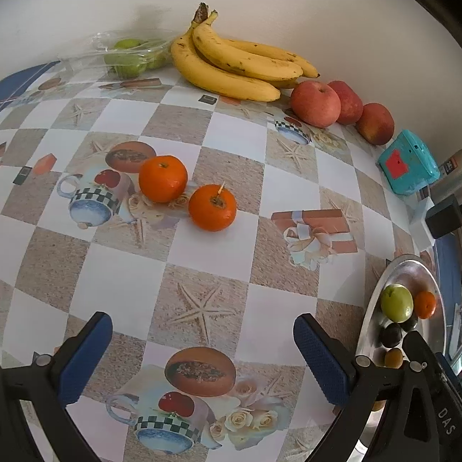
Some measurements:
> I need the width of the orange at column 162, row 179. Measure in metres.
I'd estimate 0.039 m.
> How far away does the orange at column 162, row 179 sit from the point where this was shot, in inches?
Roughly 6.2 in.
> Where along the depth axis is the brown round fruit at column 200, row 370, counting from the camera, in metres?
0.146 m.
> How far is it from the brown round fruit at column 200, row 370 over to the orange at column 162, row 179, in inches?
Just about 5.8 in.
